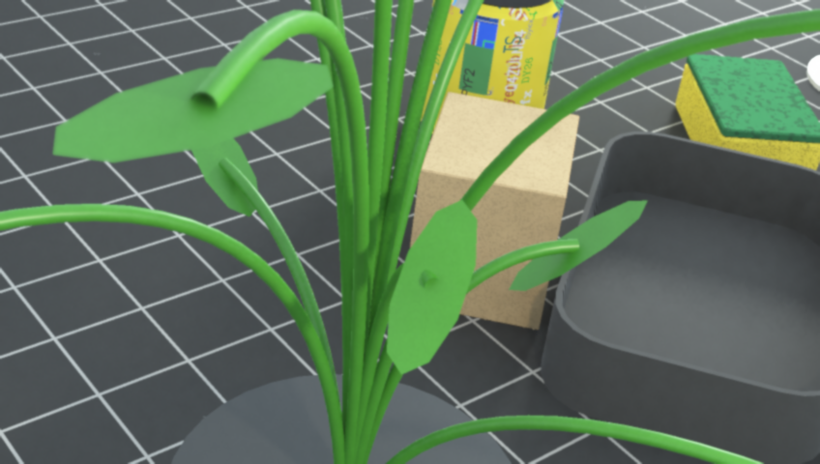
Query: Of the surface at column 418, row 149 and the box at column 508, row 203, which has the smaller depth?
Result: The nearer to the camera, of the surface at column 418, row 149 and the box at column 508, row 203, is the surface at column 418, row 149.
Query: Checking: how far is the surface at column 654, row 459 from my camera right now?
Result: The surface at column 654, row 459 lies at roughly 58.8 centimeters from the camera.
Query: Guess how far the sponge at column 748, row 108 is from the lens.
Result: The camera sees the sponge at column 748, row 108 at a depth of 80.3 centimeters.
Query: Distance from the sponge at column 748, row 108 to the box at column 508, row 203?
Result: The distance separating the box at column 508, row 203 and the sponge at column 748, row 108 is roughly 25.7 centimeters.
Query: Give the depth of the tray at column 697, row 301 relative to the camera.
Result: The distance from the camera to the tray at column 697, row 301 is 69.0 centimeters.
Query: Range to the surface at column 94, row 119?
Result: Measured from the camera, the surface at column 94, row 119 is 15.9 centimeters away.
